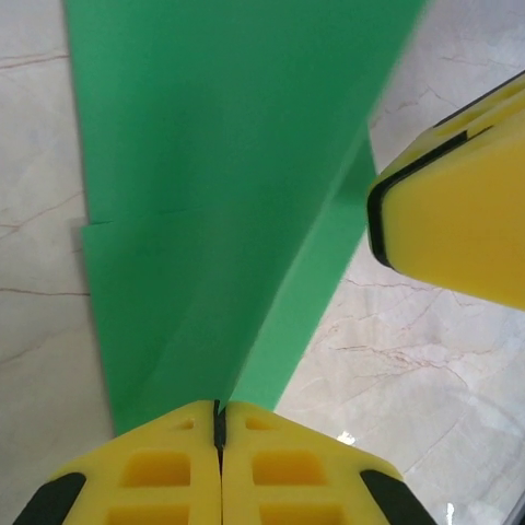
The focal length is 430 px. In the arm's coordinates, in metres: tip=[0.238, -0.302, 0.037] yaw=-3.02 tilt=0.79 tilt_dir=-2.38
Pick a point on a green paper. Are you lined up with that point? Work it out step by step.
Green paper: at (224, 109)
Spot straight below the gripper: (172, 403)
Offset right in the picture ≈ 0.013 m
Offset up in the picture ≈ 0.075 m
Picture right, in the arm's axes = (cos(yaw), sin(yaw)) = (cos(-3.02), sin(-3.02)) = (-0.993, -0.121)
Picture up, in the arm's axes = (-sin(yaw), cos(yaw)) = (0.121, -0.993)
Move = offset right × picture right + offset up × picture up = 0.013 × (-0.993, -0.121) + 0.075 × (0.121, -0.993) = (-0.004, -0.076) m
Goal = tip + move = (0.238, -0.302) + (-0.004, -0.076) = (0.234, -0.378) m
Length of the move = √((-0.004)² + (-0.076)²) = 0.076 m
Lined up (within 0.02 m)? 0.076 ≥ 0.02, so no
